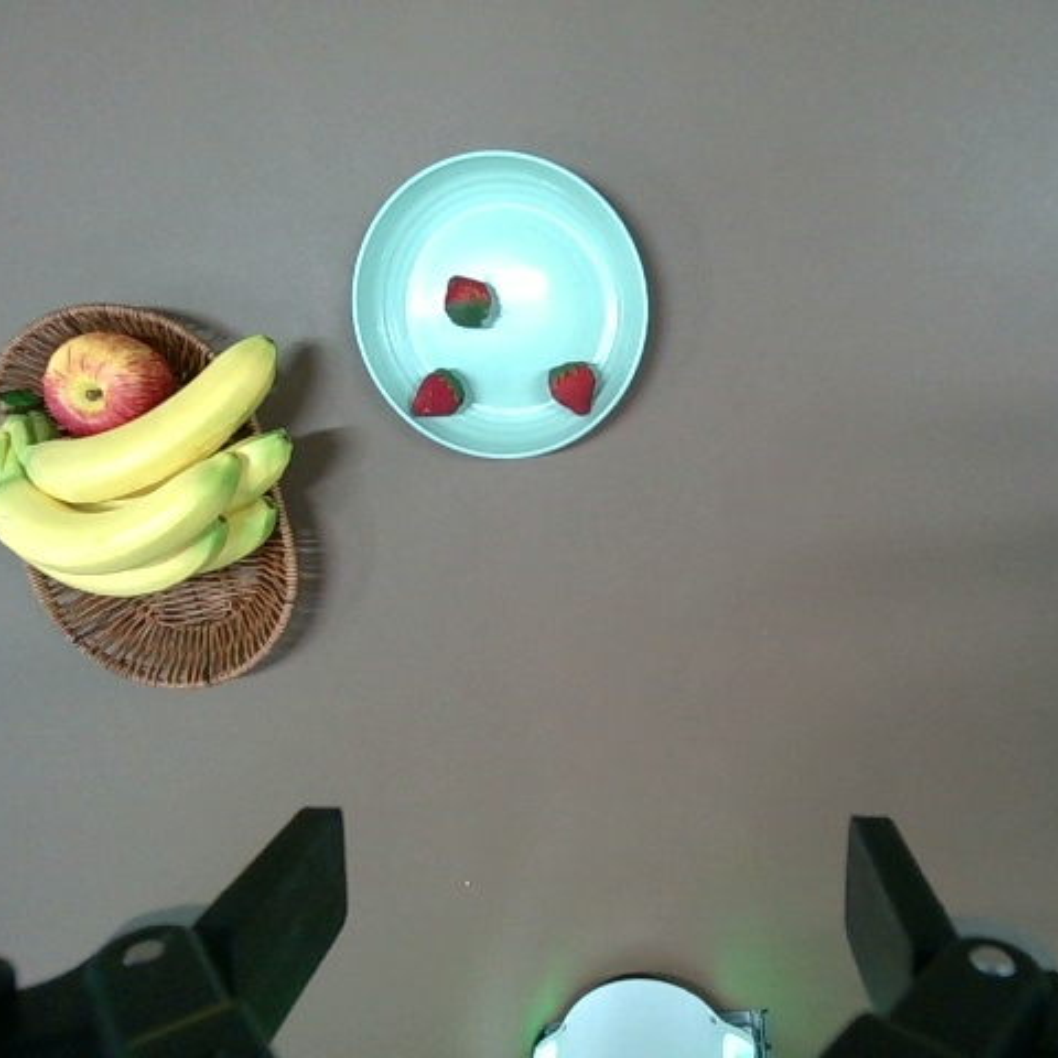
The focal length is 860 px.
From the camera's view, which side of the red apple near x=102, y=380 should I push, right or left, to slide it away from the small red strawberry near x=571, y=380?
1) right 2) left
1)
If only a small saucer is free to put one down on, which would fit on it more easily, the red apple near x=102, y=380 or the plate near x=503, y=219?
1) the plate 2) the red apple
2)
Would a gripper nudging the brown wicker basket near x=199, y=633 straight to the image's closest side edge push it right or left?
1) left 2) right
1)
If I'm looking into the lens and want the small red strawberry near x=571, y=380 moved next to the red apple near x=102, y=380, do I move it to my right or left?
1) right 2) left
1)
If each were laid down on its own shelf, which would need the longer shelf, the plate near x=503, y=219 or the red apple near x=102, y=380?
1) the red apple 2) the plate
2)
